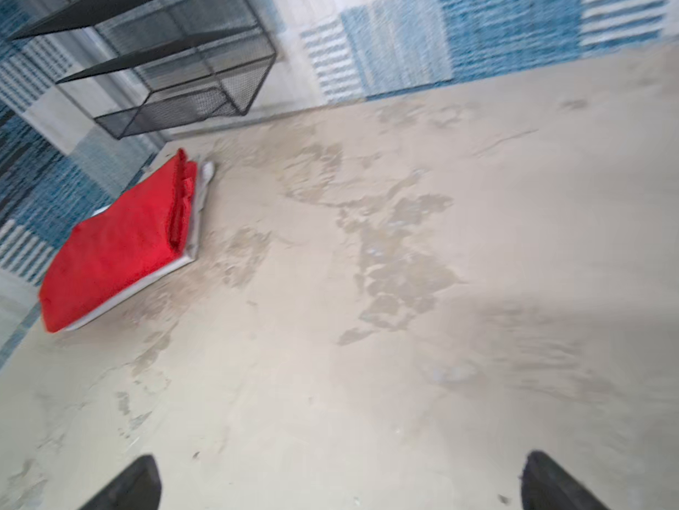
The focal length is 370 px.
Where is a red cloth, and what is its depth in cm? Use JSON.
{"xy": [131, 240], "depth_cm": 49.6}
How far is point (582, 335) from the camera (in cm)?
25.2
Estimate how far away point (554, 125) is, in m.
0.360
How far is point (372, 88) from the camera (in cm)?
54.1
